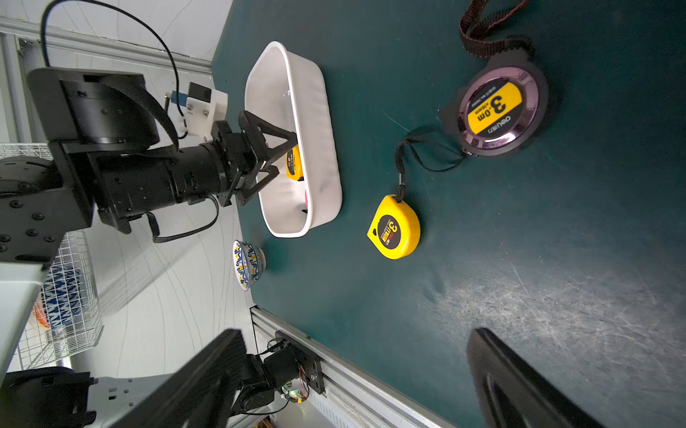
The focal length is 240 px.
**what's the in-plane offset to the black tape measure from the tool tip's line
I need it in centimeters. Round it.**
10 cm to the right and 7 cm up.

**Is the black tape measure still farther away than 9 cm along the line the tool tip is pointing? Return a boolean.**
True

